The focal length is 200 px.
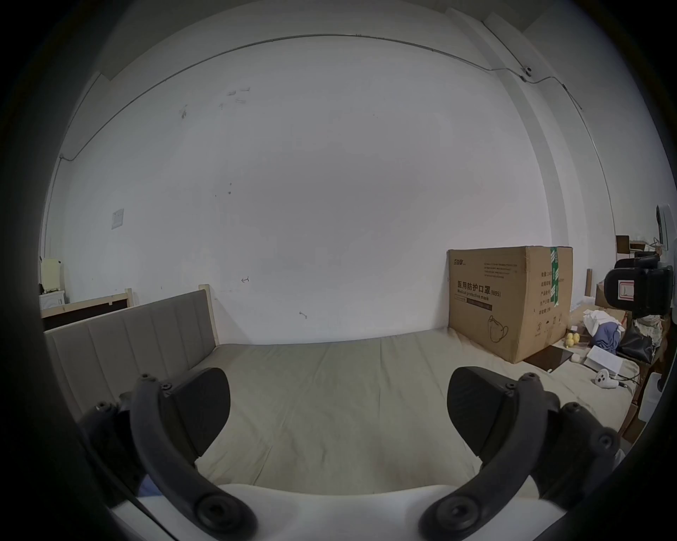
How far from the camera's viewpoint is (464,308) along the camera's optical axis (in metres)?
1.00

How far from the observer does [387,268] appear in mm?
1146

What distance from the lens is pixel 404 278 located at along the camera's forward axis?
1.16 meters

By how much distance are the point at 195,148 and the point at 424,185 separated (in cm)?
162.2

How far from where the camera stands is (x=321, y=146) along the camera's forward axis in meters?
1.08

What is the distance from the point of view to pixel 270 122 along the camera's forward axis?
1.05m

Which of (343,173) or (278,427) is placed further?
(343,173)

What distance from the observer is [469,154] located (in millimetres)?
1134

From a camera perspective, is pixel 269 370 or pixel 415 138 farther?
pixel 415 138

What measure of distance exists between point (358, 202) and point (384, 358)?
853mm

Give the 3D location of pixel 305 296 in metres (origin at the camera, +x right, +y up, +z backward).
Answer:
(-0.189, -0.146, -1.126)

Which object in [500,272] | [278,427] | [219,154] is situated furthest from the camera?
[219,154]

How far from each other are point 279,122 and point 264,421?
157.1cm

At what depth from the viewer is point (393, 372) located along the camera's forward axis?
2.397 feet

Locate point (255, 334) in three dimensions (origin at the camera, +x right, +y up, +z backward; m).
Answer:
(-0.511, -0.385, -1.118)

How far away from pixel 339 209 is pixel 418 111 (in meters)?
1.03

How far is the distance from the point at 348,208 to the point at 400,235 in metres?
0.34

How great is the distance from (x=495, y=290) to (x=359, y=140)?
45.49 inches

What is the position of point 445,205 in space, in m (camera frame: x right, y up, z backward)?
(0.694, 0.433, -1.145)

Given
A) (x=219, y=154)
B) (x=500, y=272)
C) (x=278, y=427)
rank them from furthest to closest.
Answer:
1. (x=219, y=154)
2. (x=500, y=272)
3. (x=278, y=427)

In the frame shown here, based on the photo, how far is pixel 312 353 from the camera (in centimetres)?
97.9

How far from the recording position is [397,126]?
1.10 metres
